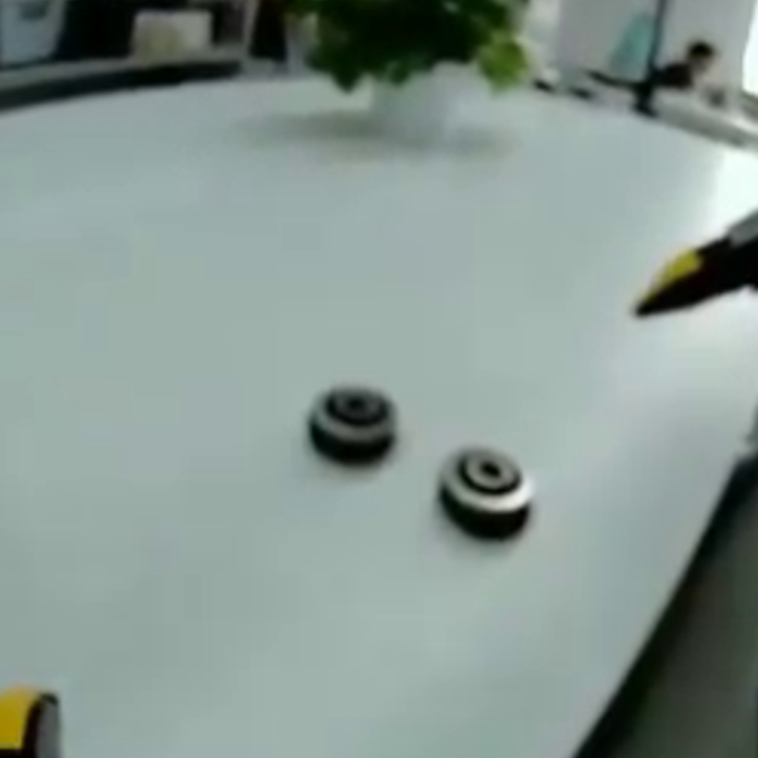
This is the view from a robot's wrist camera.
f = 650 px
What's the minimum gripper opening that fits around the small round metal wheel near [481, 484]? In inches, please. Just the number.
1.6

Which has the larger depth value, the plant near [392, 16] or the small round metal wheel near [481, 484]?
plant

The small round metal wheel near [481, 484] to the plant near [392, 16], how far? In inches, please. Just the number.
29.5

